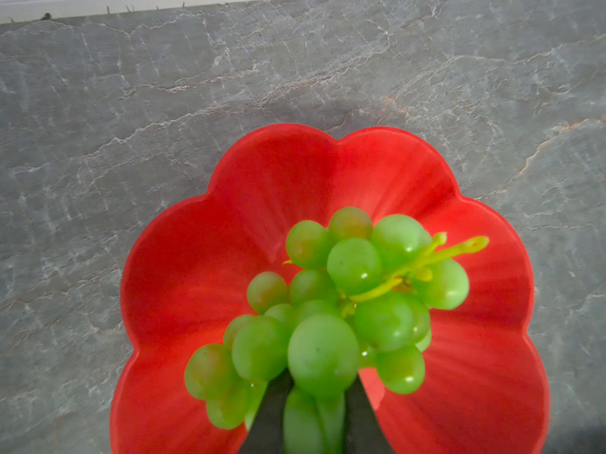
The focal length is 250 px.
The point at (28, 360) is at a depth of 181 mm.
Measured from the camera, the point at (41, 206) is 195 mm away.
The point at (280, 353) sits 79 mm from the camera.
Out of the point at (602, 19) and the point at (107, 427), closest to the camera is the point at (107, 427).
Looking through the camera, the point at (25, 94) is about 205 mm away.
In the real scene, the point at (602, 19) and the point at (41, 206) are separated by 553 mm, point to point.
